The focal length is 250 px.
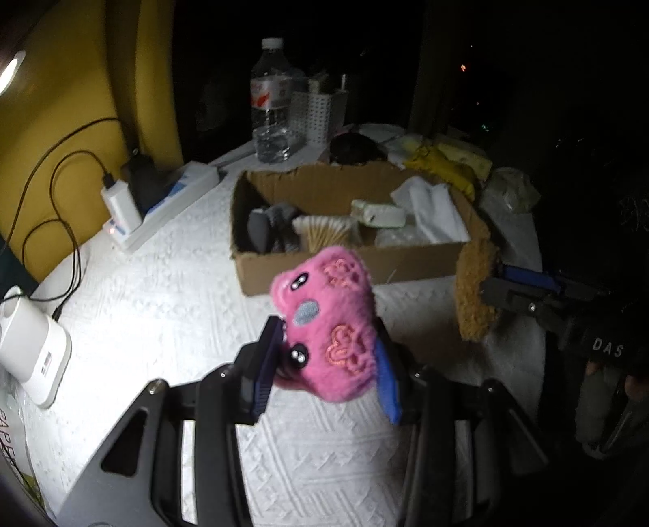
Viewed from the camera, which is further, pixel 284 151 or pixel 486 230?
pixel 284 151

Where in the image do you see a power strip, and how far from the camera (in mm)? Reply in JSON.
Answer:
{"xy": [162, 206], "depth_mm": 269}

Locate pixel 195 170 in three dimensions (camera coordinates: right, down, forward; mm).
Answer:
(-198, -142, 332)

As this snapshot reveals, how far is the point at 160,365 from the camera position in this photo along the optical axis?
0.168 meters

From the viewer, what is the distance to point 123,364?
0.157 meters

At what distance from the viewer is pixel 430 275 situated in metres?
0.259

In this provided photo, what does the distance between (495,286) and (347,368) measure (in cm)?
10.9

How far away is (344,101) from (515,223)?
42.3 centimetres

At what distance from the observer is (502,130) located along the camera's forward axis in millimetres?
1349

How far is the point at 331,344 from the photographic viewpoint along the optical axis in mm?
93

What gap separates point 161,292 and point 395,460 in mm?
262

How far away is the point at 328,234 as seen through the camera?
9.78 inches

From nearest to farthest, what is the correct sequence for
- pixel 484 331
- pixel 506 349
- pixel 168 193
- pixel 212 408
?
pixel 212 408, pixel 484 331, pixel 506 349, pixel 168 193

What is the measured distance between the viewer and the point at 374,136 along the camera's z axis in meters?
0.471

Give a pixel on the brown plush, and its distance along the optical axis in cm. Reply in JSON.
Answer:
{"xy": [474, 292], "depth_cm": 13.7}

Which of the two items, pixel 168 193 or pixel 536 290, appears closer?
pixel 536 290

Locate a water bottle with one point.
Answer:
[272, 106]

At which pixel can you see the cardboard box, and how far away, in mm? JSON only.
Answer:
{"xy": [412, 262], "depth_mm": 223}

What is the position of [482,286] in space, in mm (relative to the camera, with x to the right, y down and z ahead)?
(101, 16, 135)

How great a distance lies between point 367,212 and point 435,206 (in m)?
0.097

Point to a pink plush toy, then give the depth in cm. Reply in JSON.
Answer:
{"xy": [331, 320], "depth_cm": 9.7}

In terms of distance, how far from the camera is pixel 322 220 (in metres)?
0.258
